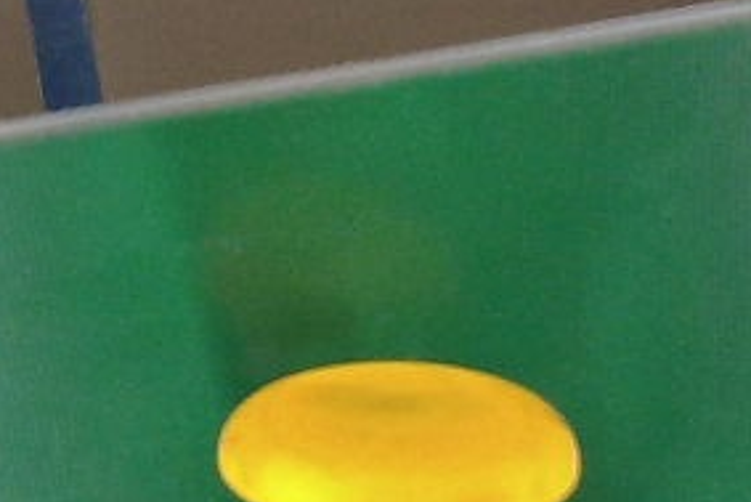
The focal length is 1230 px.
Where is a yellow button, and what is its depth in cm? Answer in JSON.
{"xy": [399, 466], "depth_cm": 13.9}
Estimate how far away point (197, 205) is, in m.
0.157
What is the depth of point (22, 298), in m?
0.158
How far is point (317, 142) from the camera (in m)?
0.156
